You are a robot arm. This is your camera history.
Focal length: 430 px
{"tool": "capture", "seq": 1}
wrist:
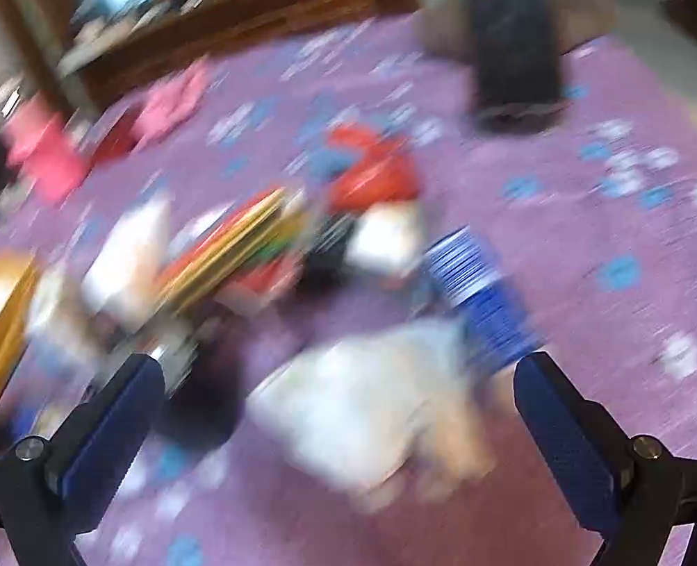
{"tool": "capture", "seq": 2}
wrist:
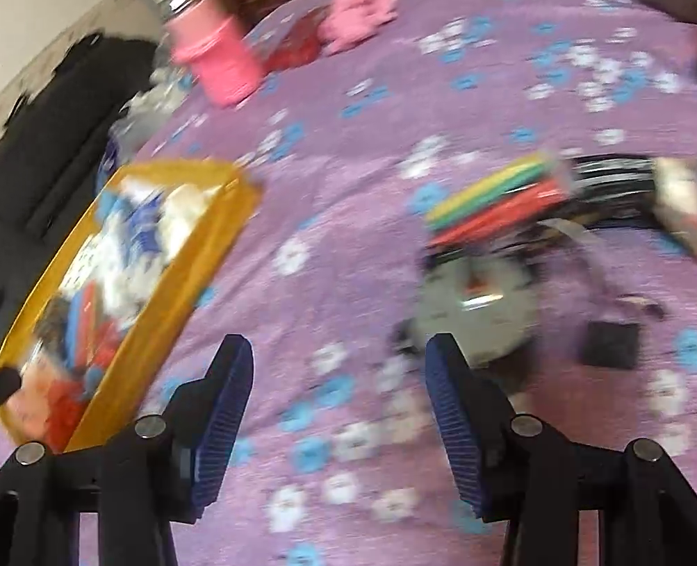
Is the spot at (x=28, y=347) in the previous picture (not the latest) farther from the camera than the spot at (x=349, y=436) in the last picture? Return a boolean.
true
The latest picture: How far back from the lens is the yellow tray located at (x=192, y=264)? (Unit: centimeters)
31.3
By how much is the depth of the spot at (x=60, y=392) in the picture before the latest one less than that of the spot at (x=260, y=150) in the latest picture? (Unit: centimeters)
15.4
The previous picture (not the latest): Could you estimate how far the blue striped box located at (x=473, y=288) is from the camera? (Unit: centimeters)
16.3
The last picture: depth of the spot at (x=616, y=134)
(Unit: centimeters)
25.0
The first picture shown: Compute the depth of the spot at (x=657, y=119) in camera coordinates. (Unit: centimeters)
26.1
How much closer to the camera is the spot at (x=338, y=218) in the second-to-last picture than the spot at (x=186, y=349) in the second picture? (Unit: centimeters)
5.4
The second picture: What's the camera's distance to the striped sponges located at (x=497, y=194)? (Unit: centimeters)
22.8
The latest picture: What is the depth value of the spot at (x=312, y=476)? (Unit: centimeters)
21.2
